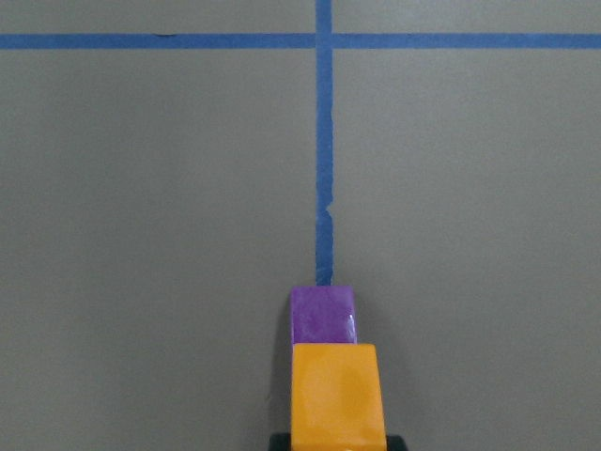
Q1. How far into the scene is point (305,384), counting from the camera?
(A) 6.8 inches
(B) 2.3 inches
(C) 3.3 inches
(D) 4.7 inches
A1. A

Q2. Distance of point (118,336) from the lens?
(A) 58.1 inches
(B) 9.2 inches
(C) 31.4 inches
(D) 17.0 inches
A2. B

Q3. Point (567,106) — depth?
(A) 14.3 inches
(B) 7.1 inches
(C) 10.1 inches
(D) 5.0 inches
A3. C

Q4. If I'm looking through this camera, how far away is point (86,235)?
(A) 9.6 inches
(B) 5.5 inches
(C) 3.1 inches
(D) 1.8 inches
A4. A

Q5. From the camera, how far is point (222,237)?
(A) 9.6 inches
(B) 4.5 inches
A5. A

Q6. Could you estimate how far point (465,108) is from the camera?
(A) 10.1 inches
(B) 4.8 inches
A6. A

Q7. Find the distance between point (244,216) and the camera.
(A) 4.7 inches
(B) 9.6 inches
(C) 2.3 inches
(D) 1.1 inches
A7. B

